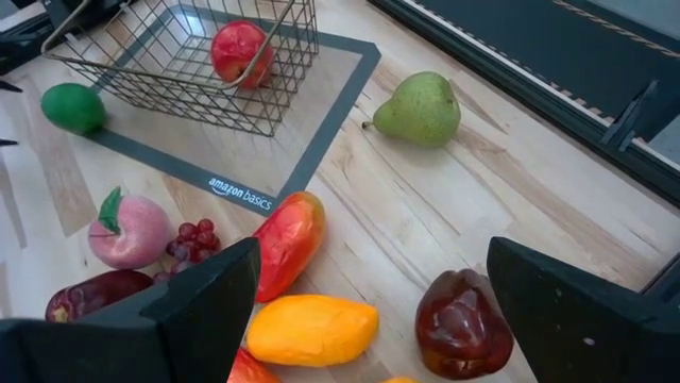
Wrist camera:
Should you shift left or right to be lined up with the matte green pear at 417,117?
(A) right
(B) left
A
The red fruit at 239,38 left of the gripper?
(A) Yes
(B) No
A
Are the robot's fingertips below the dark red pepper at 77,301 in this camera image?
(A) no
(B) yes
A
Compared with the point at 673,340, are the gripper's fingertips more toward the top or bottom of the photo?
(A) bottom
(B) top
B
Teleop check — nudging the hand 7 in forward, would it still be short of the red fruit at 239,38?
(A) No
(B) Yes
B
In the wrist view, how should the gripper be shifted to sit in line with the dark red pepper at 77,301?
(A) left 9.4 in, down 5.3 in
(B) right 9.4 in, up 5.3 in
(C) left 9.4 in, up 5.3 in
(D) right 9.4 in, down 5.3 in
A
